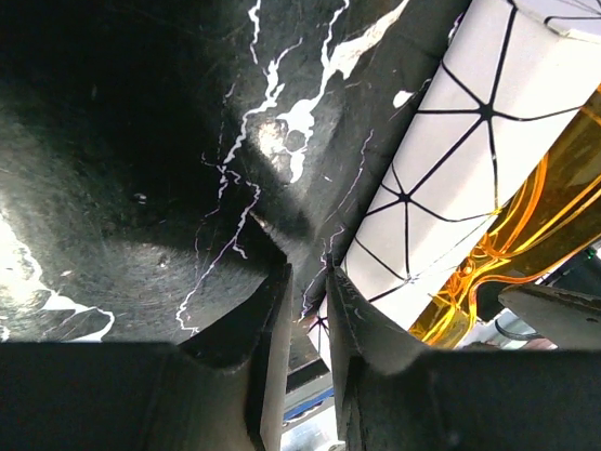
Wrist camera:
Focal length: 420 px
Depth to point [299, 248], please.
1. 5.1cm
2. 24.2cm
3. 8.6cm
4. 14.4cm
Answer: 4
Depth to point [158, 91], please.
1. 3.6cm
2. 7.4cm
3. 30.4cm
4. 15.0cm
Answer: 2
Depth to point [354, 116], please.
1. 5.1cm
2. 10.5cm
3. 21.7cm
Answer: 2
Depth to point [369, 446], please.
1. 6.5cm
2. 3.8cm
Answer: 1
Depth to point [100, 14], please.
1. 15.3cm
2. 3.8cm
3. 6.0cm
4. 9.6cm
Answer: 3
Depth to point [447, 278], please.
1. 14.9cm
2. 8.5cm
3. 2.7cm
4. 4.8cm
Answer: 1
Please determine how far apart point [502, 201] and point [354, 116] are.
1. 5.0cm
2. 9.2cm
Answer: 1
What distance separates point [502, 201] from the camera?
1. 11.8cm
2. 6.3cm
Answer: 1
